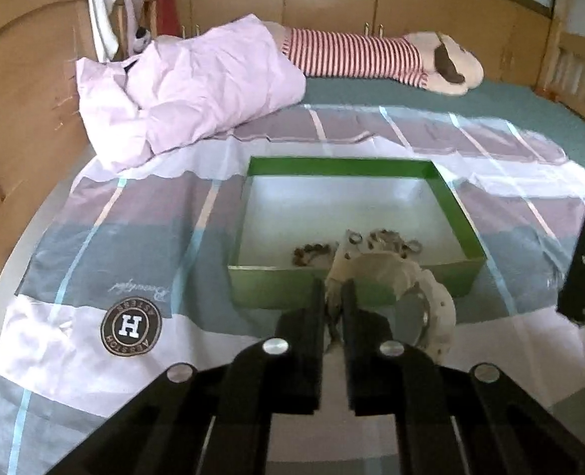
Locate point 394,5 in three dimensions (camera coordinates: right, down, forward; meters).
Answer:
(0.398, -0.964, 0.960)

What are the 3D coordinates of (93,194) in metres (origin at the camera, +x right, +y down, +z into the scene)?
(-0.372, -0.069, 0.482)

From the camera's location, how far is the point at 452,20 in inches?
38.81

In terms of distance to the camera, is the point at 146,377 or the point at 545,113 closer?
the point at 146,377

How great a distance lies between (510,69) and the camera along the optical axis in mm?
1131

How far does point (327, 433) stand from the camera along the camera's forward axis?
0.774 ft

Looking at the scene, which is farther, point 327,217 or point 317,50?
point 317,50

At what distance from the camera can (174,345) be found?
0.294 m

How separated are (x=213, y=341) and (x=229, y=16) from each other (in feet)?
3.939

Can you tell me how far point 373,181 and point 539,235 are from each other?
0.963 ft

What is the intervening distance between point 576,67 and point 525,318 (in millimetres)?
1594

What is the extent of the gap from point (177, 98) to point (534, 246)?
71.9 cm

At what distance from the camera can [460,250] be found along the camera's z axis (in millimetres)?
343

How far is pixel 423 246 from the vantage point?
0.395 meters

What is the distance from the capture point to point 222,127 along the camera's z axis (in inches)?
23.97

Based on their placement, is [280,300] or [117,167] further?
[117,167]

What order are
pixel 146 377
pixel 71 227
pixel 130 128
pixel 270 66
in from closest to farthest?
pixel 146 377
pixel 71 227
pixel 130 128
pixel 270 66

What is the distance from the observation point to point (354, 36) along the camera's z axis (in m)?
0.943

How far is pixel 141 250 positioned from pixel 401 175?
0.398 m

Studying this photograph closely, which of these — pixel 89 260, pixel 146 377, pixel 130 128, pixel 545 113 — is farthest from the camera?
pixel 545 113

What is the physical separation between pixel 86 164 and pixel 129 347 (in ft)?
1.487

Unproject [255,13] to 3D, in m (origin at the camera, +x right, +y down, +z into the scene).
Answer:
(-0.176, -0.877, 0.981)

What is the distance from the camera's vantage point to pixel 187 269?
1.183ft
